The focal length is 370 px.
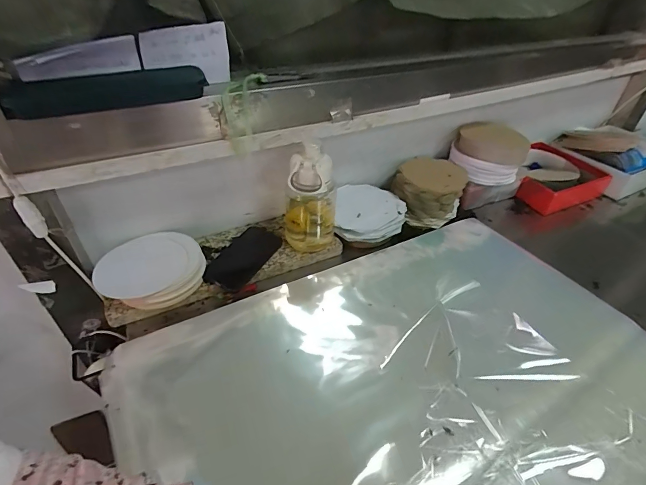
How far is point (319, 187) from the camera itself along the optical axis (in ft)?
1.976

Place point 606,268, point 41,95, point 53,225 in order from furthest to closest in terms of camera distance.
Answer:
point 606,268 → point 53,225 → point 41,95

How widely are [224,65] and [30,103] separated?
0.809 feet

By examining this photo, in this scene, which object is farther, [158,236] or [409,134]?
[409,134]

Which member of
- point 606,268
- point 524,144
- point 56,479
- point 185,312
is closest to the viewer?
point 56,479

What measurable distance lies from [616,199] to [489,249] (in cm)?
47.6

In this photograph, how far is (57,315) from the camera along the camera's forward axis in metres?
0.615

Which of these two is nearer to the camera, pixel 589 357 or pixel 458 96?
pixel 589 357

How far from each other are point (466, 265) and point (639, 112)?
897mm

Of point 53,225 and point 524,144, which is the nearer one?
point 53,225

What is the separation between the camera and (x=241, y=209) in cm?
71.4

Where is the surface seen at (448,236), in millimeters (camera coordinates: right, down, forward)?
(249, -12, 747)

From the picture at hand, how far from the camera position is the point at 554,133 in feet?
3.495

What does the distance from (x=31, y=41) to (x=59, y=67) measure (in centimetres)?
4.2

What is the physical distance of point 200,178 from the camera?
0.640m

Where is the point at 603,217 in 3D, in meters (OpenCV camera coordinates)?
(0.734, -0.064, 0.982)

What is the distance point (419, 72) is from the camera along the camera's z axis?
2.188ft

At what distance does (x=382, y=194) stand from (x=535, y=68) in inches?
17.22

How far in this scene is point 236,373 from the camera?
0.553 m

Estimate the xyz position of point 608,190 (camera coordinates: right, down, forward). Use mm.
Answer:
(724, -131, 950)

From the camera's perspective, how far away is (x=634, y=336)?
0.579 meters

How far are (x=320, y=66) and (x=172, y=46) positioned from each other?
0.803ft

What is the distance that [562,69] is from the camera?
84.5 cm
